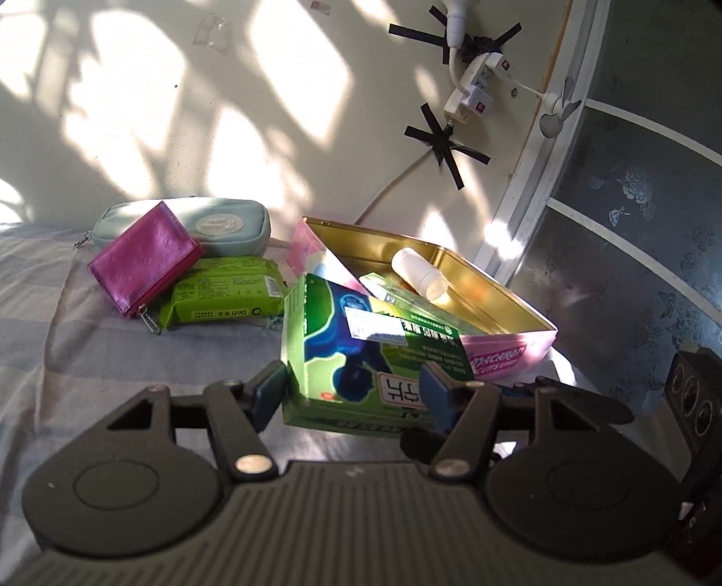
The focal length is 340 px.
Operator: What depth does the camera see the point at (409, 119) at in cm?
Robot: 52.6
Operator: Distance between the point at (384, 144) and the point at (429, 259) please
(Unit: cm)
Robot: 24.0
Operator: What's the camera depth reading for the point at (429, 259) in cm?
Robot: 65.0
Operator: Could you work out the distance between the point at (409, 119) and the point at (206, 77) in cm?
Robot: 34.0
